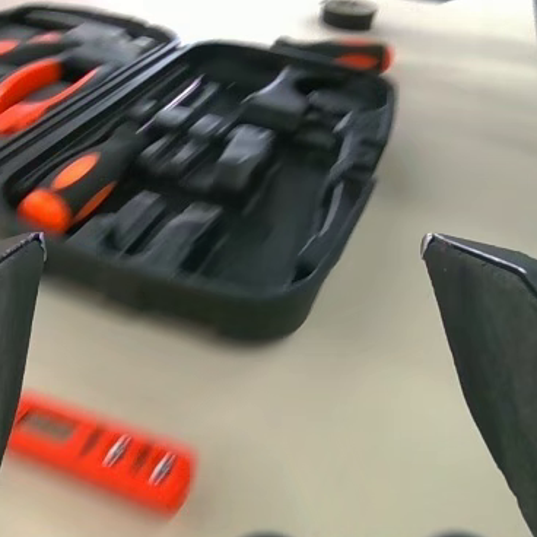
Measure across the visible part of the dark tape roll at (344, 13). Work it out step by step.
Real size ≈ 4.9 cm
Opposite edges: (320, 11), (373, 17)
Size in pixels = √((373 - 320)² + (17 - 11)²) = 53 px
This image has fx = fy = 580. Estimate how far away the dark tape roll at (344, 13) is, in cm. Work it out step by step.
Depth = focal length × real size / size in pixels = 580 × 4.9 / 53 = 53.6 cm
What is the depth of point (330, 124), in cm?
31.7
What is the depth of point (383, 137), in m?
0.28
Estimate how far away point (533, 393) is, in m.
0.07
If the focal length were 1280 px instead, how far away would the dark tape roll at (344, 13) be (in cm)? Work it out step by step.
Depth = focal length × real size / size in pixels = 1280 × 4.9 / 53 = 118.3 cm
